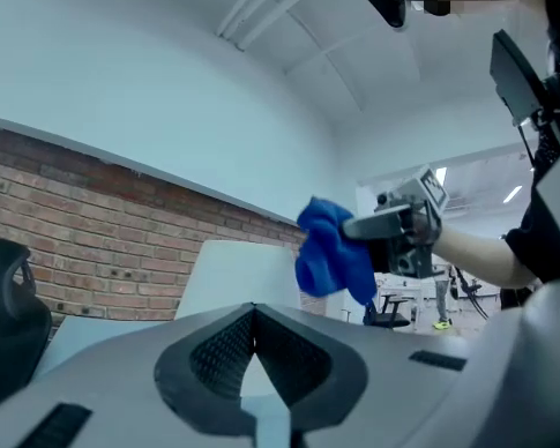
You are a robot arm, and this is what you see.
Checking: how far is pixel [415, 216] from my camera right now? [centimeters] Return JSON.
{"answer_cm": 20.6}
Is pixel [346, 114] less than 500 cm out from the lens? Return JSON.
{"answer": true}
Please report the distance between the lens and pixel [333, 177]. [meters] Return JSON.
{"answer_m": 2.040}
